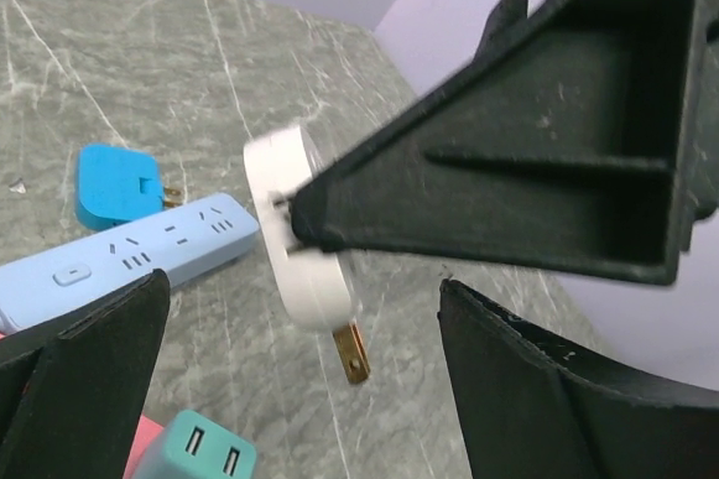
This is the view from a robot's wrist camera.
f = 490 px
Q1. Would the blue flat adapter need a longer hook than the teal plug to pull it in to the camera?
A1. yes

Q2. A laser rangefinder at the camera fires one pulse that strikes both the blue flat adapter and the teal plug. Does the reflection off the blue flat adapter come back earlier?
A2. no

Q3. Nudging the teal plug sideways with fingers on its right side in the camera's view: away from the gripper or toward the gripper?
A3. away from the gripper

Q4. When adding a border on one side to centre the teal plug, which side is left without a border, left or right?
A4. right

